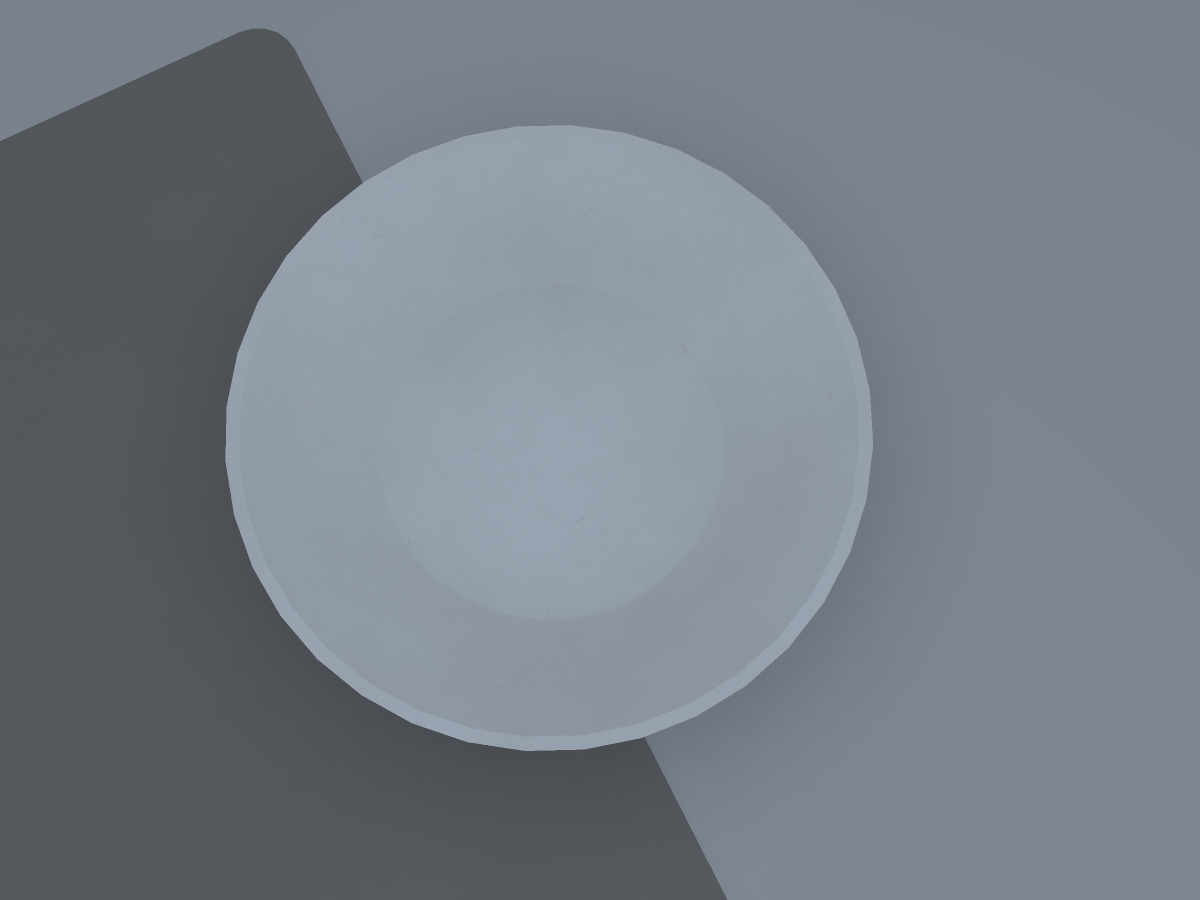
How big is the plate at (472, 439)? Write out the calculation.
Actual size ≈ 14.0 cm
Opposite edges: (226, 445), (871, 430)
Apparent size = √((871 − 226)² + (445 − 430)²) = 645 px
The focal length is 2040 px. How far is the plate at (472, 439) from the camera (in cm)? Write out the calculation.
Depth = focal length × actual size / apparent size = 2040 × 14.0 / 645 = 44.3 cm
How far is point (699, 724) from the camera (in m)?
0.452
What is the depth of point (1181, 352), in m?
0.472
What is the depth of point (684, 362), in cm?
46.8
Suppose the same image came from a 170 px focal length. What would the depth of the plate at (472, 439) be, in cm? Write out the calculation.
Depth = focal length × actual size / apparent size = 170 × 14.0 / 645 = 3.7 cm
